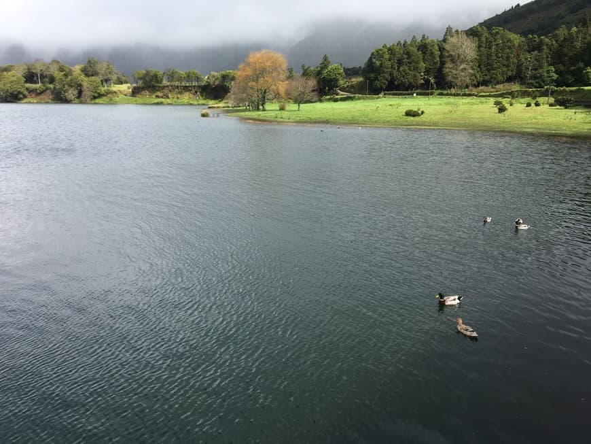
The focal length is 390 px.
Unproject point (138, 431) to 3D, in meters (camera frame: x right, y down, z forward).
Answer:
(-4.81, 6.40, 12.05)

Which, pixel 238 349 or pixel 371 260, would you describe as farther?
pixel 371 260

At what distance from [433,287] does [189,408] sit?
13.2 metres

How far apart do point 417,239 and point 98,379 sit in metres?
19.8

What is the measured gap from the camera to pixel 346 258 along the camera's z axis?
23.6 metres

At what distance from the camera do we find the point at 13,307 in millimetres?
18891

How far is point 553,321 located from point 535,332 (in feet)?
4.81

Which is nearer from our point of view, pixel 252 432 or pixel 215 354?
pixel 252 432

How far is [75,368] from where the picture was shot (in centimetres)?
1483

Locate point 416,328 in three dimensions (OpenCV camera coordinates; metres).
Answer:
(5.21, 4.58, 17.02)

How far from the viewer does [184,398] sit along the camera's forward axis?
1328cm

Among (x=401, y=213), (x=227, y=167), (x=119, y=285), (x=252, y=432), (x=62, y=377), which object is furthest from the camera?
(x=227, y=167)

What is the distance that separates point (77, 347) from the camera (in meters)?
16.0

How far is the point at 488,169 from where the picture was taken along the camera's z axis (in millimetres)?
45406

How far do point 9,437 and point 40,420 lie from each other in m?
0.84

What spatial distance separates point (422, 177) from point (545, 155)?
2260 centimetres

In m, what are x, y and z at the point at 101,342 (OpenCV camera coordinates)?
(-8.01, 4.97, 16.28)

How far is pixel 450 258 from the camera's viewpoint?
23406 millimetres

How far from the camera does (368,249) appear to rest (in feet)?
81.6

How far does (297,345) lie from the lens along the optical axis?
1598cm

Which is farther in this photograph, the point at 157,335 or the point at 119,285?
the point at 119,285

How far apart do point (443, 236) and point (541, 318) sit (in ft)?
31.6

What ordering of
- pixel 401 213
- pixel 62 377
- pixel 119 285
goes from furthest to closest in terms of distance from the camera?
pixel 401 213
pixel 119 285
pixel 62 377
